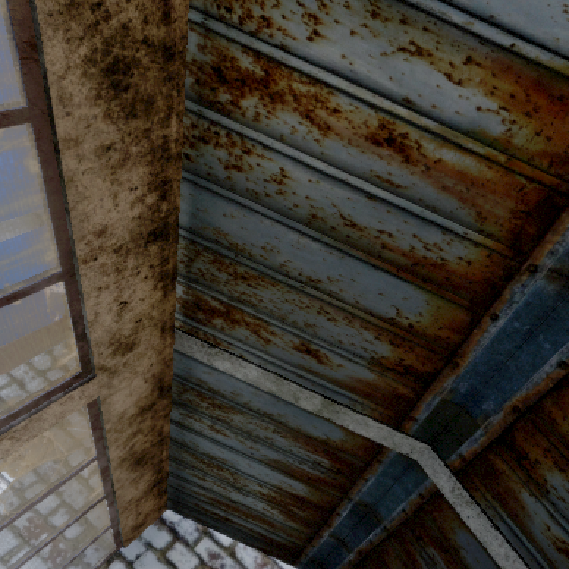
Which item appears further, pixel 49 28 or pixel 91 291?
pixel 91 291

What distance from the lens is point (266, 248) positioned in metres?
2.43

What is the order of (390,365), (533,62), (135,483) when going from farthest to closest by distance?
(135,483), (390,365), (533,62)

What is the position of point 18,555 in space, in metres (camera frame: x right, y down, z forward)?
(-2.64, 2.73, 4.70)

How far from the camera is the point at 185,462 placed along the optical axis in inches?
170

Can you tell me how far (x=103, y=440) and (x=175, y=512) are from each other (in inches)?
97.0

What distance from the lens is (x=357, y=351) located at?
2.59 m

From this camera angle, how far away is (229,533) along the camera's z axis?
5030 millimetres

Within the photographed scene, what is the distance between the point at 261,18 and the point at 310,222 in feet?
2.58

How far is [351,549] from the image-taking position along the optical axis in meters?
4.02

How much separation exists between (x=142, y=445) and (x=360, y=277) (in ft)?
8.04

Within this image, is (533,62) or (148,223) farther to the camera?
(148,223)

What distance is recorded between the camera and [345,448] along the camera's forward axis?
320cm

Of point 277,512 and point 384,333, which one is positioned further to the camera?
point 277,512

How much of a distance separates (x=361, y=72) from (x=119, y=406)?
96.8 inches

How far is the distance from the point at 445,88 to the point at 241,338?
180 cm

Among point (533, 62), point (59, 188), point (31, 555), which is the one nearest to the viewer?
point (533, 62)

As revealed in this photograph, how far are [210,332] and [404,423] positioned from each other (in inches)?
52.9

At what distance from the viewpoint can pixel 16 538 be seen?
189 inches

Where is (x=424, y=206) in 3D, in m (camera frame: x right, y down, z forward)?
(0.59, -0.32, 1.95)

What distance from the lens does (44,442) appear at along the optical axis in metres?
5.60

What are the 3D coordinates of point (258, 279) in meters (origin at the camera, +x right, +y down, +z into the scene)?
(-0.13, -0.01, 2.57)

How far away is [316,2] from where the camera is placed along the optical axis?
1723 mm
